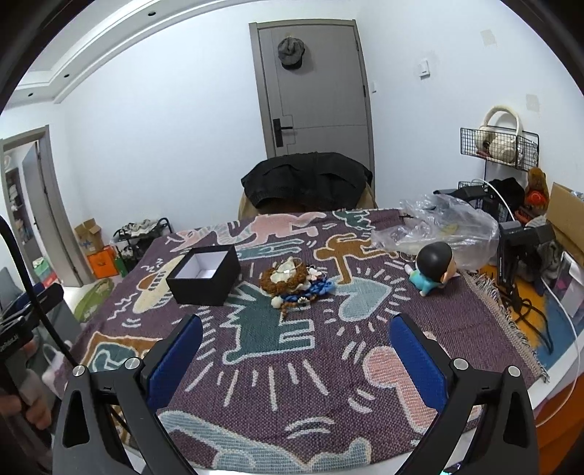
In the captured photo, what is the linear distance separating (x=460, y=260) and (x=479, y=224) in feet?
0.256

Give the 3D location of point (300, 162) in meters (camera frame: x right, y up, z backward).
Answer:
(0.021, 0.349, -0.835)

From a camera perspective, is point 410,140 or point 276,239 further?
point 410,140

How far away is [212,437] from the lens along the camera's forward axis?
0.171m

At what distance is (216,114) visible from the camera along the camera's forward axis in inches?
58.89

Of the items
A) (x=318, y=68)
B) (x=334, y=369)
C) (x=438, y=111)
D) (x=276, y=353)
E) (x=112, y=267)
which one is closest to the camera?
(x=334, y=369)

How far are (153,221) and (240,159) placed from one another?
1.005m

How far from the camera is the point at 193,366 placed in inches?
10.24

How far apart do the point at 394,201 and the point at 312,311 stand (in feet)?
4.765

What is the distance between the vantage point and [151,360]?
67mm

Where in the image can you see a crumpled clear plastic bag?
(445, 223)

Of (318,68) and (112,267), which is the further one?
(112,267)

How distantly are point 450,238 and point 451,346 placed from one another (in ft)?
0.599

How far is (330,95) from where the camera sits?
1.473m

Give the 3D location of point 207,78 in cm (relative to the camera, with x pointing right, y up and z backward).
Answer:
(-71.3, 140.5, -132.6)

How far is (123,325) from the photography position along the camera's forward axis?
1.091 ft

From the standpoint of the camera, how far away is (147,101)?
1323 mm

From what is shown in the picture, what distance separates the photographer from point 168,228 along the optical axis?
73.90 inches
